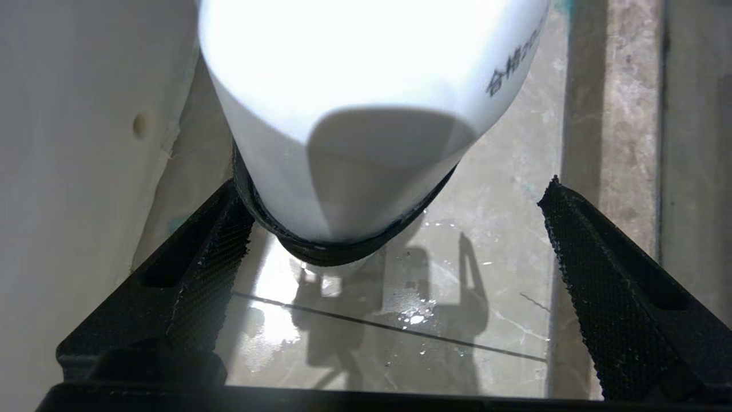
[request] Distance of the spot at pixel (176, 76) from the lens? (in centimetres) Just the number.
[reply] 24.2
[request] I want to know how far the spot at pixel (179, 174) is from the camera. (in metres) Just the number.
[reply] 0.243
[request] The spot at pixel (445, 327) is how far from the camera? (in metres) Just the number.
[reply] 0.253
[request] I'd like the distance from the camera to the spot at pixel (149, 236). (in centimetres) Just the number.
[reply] 23.2
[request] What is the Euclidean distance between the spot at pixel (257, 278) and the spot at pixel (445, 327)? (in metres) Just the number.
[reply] 0.132
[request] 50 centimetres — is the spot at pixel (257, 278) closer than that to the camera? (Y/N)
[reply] Y
